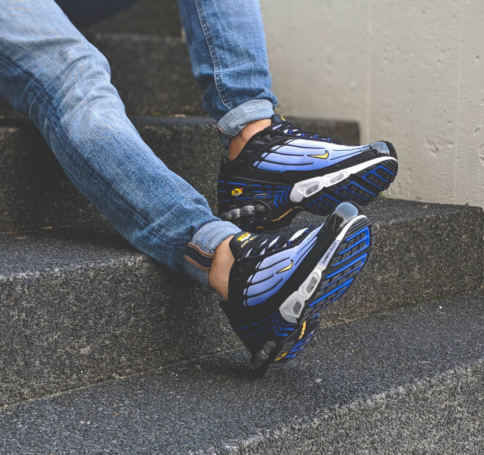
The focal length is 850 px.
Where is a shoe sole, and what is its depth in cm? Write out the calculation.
Location: (304, 195)
Edges: (218, 214), (395, 176)
Span in the image = √((395 − 218)² + (214 − 176)²) = 181 px
Real span ≈ 29.5 cm
Depth = focal length × real span / span in the image = 850 × 29.5 / 181 = 138.5 cm
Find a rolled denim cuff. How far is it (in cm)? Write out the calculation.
Location: (206, 248)
Edges: (190, 276), (222, 221)
Span in the image = √((222 − 190)² + (276 − 221)²) = 64 px
Real span ≈ 9.4 cm
Depth = focal length × real span / span in the image = 850 × 9.4 / 64 = 124.8 cm
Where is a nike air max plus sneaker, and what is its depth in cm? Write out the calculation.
Location: (299, 175)
Edges: (217, 188), (396, 161)
Span in the image = √((396 − 217)² + (188 − 161)²) = 181 px
Real span ≈ 29.7 cm
Depth = focal length × real span / span in the image = 850 × 29.7 / 181 = 139.5 cm
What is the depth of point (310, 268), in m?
1.16
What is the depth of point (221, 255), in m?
1.24
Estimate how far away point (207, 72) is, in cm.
149.1
